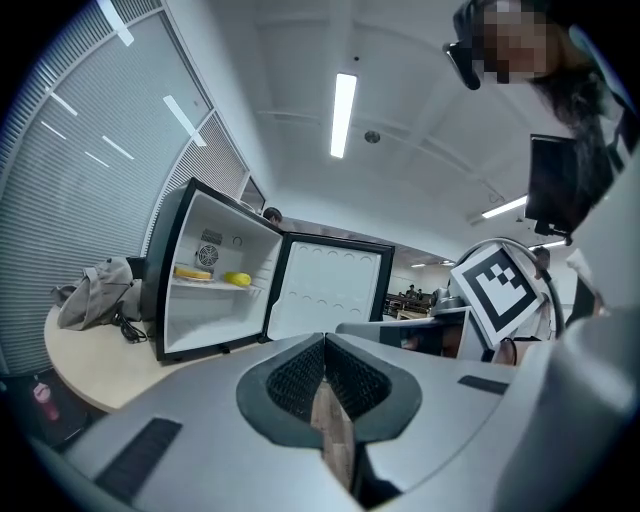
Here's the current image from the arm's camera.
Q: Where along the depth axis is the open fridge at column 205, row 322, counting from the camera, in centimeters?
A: 45.9 cm
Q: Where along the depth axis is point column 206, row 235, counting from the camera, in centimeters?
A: 50.3 cm
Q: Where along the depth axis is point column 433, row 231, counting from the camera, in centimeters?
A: 267.0 cm
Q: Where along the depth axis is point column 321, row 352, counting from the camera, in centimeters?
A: 9.7 cm
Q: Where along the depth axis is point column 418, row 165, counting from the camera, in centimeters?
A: 205.5 cm
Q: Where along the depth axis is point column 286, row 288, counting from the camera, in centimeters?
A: 56.6 cm
